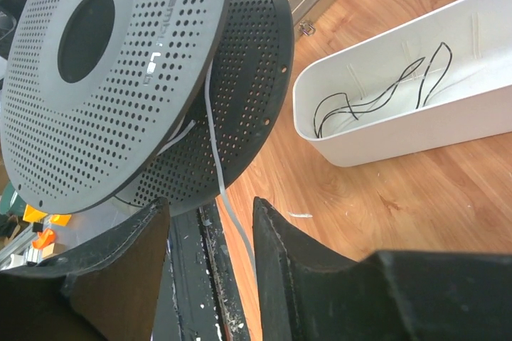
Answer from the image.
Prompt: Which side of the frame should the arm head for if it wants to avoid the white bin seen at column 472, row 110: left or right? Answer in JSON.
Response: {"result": "left"}

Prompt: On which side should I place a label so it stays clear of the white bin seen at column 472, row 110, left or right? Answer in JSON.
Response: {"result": "left"}

